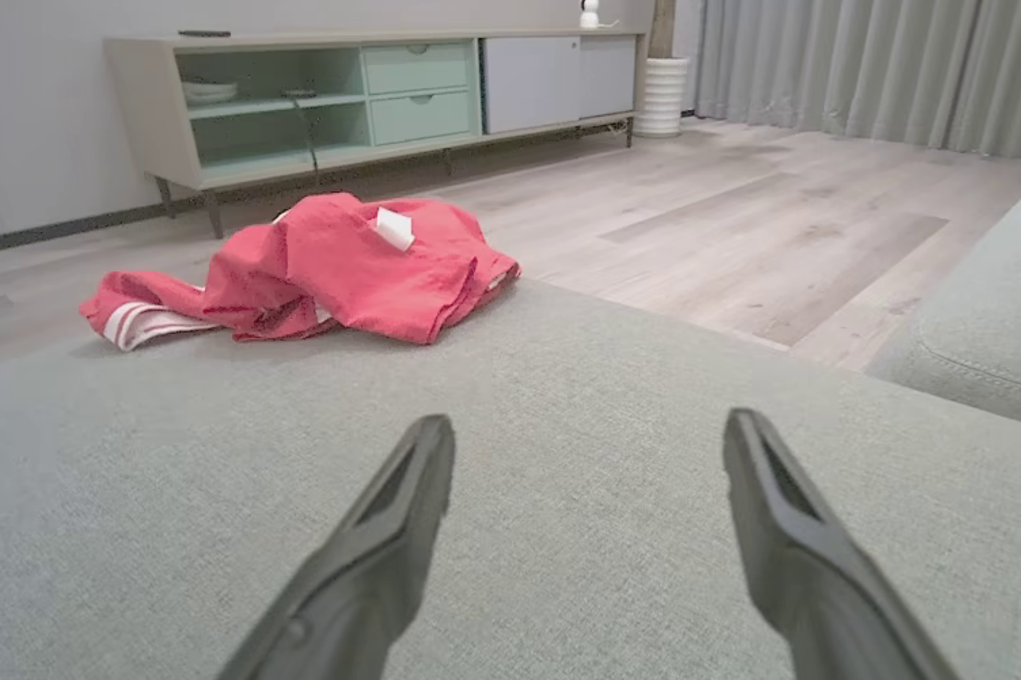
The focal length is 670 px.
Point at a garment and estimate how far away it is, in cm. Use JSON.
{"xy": [310, 276], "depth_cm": 41.8}
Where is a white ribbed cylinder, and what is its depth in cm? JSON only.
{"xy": [665, 69], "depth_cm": 317.9}
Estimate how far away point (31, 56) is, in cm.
168.6
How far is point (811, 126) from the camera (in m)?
3.63
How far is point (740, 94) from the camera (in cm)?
380.9
